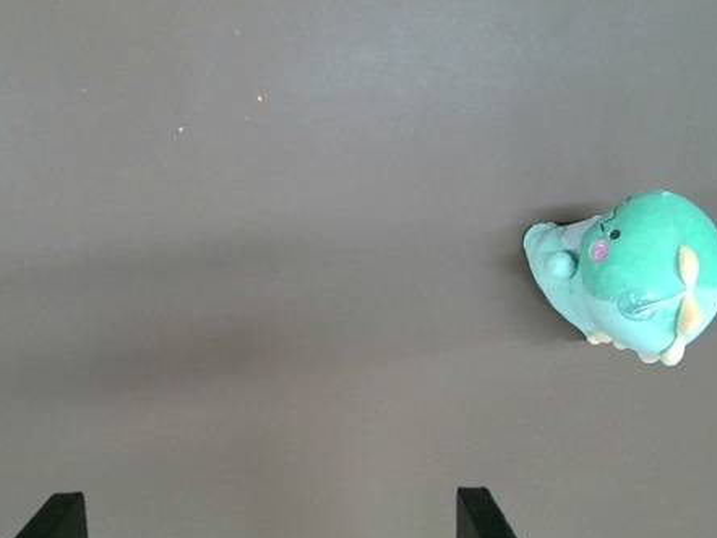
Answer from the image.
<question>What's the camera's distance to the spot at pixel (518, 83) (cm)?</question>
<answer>Around 60.4 cm.</answer>
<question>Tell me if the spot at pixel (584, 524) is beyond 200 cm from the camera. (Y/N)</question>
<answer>N.</answer>
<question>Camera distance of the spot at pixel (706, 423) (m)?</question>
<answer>0.688 m, roughly.</answer>
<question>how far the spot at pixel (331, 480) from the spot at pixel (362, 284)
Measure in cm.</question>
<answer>About 22.1 cm.</answer>
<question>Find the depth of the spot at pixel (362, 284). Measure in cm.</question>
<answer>Somewhere near 63.5 cm.</answer>
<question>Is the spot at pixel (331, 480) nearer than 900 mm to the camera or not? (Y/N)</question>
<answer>Y.</answer>
